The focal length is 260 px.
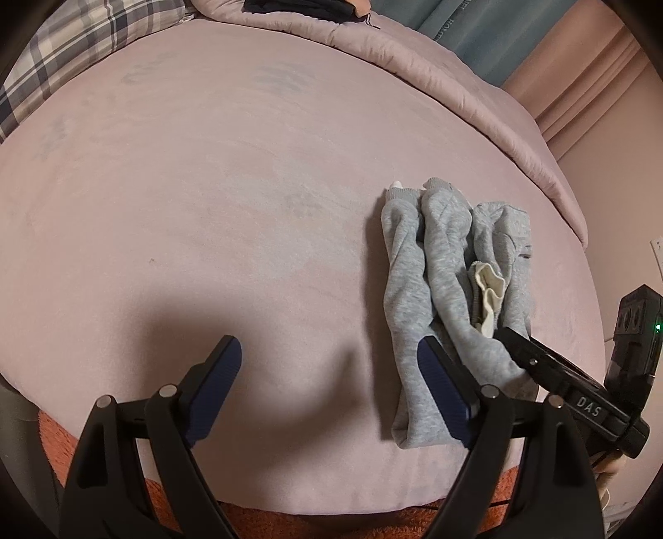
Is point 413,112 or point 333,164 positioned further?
point 413,112

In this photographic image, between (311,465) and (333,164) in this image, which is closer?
(311,465)

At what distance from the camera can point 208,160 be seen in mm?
196

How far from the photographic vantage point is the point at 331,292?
0.645 feet

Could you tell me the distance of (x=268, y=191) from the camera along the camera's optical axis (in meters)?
0.210

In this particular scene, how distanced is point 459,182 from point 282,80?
12.09 inches

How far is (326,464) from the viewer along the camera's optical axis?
140 millimetres

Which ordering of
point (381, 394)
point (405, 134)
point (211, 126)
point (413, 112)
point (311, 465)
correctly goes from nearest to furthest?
point (311, 465)
point (381, 394)
point (211, 126)
point (405, 134)
point (413, 112)

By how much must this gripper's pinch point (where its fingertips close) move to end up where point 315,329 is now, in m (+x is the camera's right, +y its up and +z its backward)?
(-0.012, -0.006, -0.049)

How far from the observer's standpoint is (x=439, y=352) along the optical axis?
0.088 meters

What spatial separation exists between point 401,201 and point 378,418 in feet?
0.603

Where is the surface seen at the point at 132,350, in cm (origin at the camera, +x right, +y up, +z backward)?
(-13.1, -5.1, -12.3)

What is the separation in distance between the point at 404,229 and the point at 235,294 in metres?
0.139

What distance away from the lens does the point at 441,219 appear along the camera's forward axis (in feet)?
0.675

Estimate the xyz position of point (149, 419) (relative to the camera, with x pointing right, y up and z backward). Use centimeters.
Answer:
(-5.2, -4.2, -5.0)

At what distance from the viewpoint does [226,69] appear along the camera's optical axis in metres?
0.261

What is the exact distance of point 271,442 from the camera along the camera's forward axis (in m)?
0.136

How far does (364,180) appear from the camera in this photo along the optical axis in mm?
255

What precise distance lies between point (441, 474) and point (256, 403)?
17.2cm

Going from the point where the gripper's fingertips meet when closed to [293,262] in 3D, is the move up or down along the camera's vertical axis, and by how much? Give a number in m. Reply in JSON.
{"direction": "up", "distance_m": 0.043}

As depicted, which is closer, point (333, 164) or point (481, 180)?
point (333, 164)

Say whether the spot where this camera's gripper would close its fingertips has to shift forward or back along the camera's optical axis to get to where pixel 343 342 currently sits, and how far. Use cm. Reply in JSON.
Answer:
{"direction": "forward", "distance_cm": 5.3}

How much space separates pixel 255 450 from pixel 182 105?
1.113 feet

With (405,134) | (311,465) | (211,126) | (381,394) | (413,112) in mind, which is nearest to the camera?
(311,465)

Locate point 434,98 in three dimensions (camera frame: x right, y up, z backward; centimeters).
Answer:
(25.4, 43.6, -49.0)

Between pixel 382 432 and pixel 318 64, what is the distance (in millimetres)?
547

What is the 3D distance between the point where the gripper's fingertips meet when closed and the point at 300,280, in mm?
70
